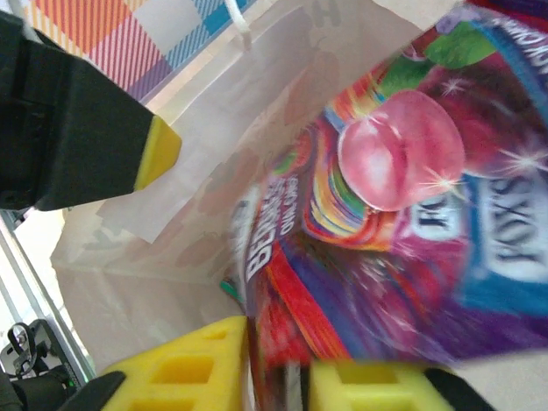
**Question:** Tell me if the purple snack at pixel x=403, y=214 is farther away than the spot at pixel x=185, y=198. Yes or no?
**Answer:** No.

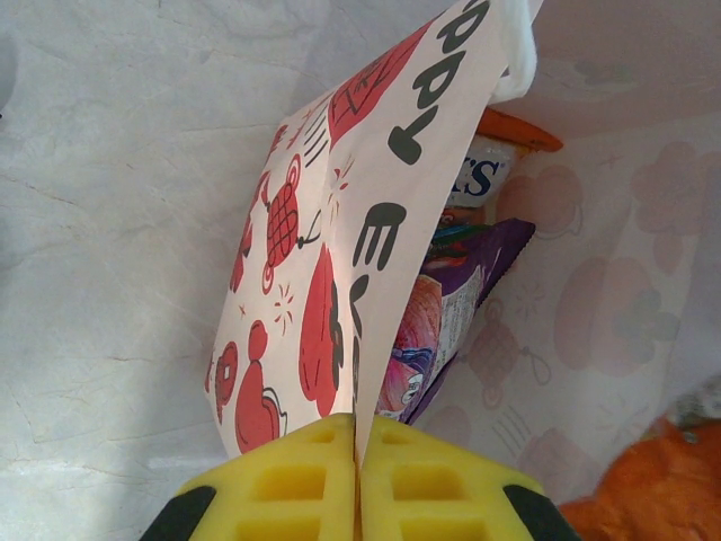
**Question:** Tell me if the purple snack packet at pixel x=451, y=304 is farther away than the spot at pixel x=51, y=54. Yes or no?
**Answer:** No.

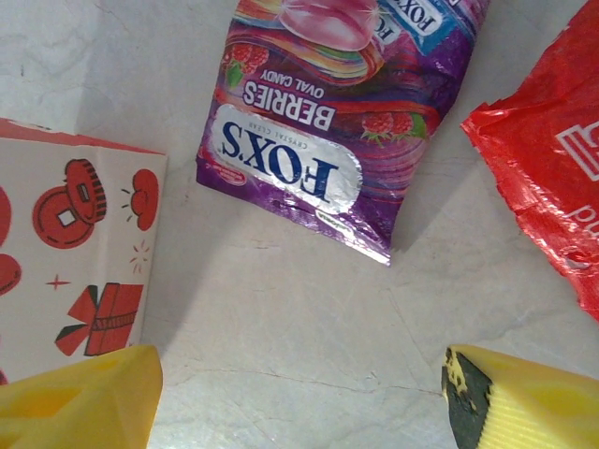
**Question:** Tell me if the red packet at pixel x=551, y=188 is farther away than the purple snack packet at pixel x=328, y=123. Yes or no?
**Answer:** No.

